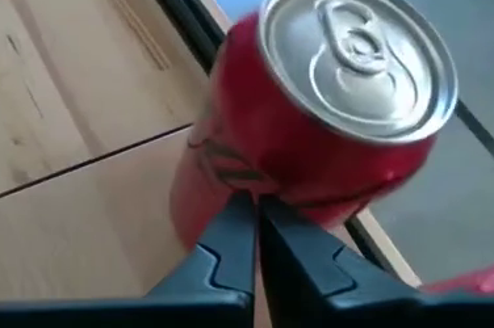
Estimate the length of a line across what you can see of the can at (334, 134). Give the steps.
Actual size ≈ 5.7 cm
Opposite edges: (210, 91), (421, 165)
Size in the image = √((421 - 210)² + (165 - 91)²) = 224 px
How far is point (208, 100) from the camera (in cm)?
12.2
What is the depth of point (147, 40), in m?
0.305
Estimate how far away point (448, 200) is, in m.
1.384
